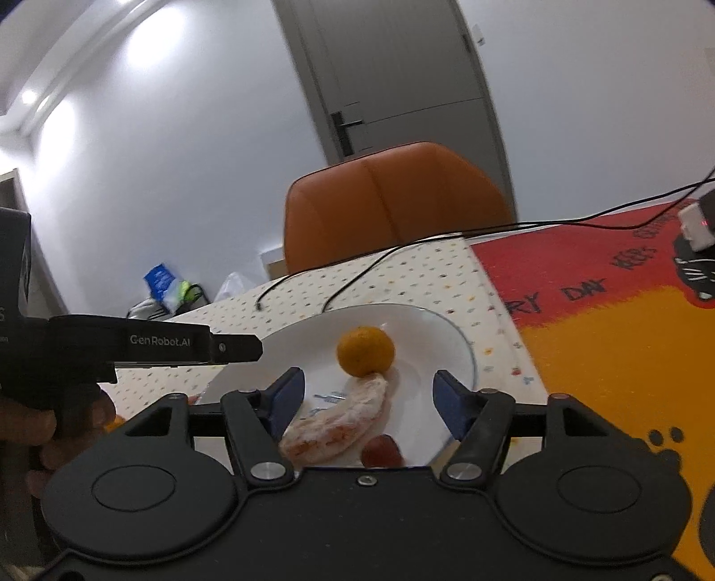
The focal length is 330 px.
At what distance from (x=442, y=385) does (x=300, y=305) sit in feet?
1.156

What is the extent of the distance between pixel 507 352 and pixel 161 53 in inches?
89.24

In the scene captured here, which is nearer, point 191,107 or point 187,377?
point 187,377

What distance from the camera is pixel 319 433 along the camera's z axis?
19.0 cm

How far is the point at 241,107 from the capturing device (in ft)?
4.862

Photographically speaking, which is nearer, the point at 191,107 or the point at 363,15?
the point at 363,15

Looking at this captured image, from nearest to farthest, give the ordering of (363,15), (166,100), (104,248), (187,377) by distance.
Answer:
(187,377) < (363,15) < (166,100) < (104,248)

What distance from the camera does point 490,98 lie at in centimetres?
139.6

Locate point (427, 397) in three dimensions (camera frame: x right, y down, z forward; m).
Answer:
(0.040, 0.067, 0.212)

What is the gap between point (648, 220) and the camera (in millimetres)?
343

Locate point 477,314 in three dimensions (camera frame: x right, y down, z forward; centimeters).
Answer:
(10.0, 1.7, 29.3)

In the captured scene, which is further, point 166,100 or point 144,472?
point 166,100

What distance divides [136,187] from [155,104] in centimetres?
54.3

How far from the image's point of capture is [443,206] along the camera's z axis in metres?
0.684

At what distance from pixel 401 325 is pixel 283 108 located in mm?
1634

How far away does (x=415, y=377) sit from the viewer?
0.772 ft

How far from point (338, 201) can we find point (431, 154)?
9.27 inches

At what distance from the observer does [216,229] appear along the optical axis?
1.777 m

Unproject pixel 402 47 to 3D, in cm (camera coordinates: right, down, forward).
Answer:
(17.8, -123.3, 131.6)

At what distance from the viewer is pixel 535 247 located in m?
0.388

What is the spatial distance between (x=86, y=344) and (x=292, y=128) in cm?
169.9

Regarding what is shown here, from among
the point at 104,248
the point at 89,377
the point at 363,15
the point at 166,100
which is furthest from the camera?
the point at 104,248

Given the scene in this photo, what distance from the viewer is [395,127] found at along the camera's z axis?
1502 millimetres
